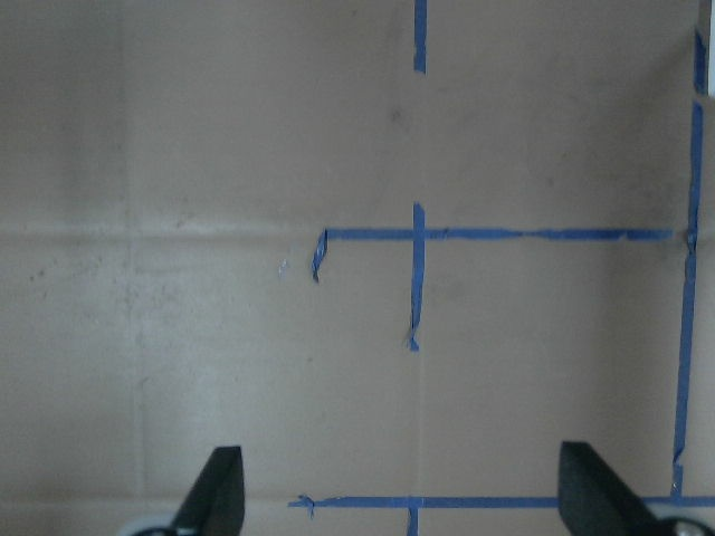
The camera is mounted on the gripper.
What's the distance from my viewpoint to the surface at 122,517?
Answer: It's 47.4 cm away.
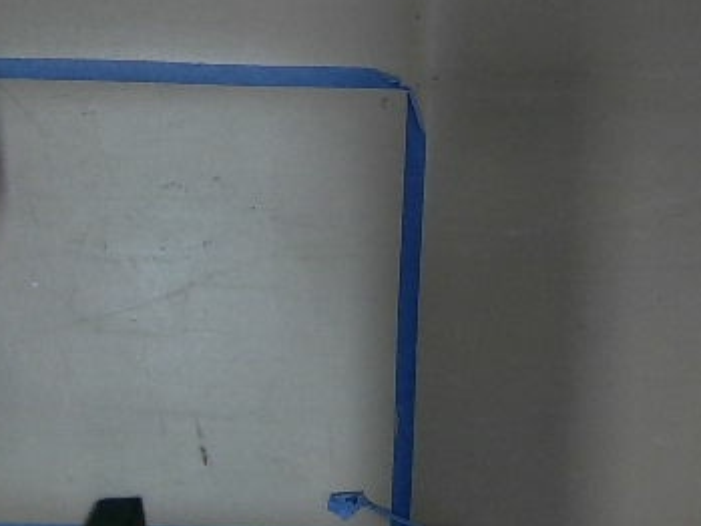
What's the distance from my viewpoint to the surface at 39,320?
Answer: It's 47.2 cm away.
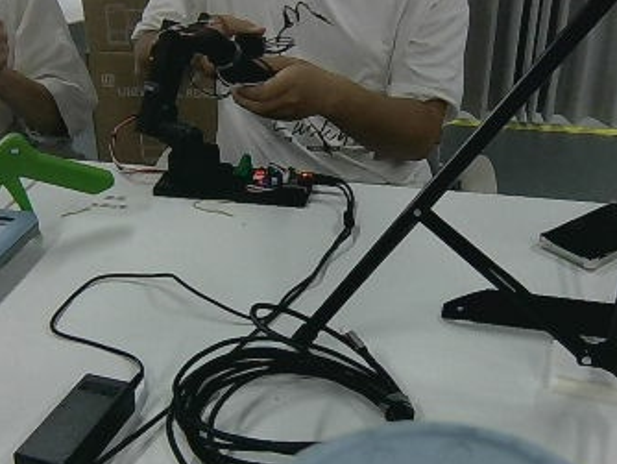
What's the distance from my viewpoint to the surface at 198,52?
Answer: It's 117.2 cm away.
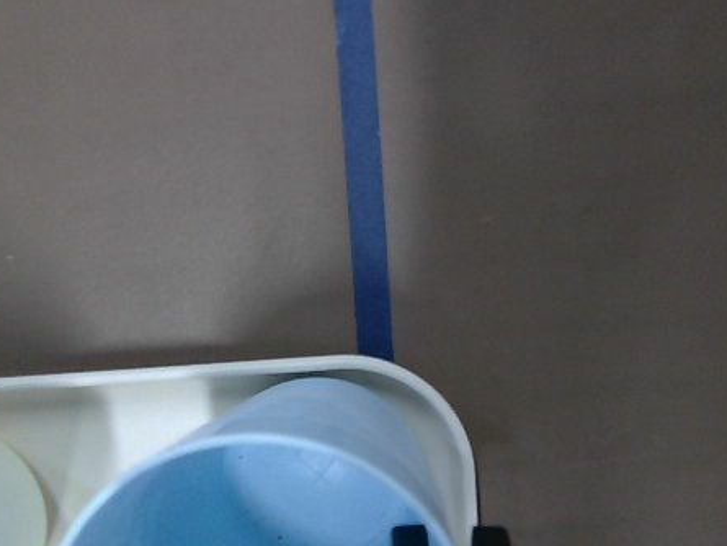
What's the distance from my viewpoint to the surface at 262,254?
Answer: It's 21.0 cm away.
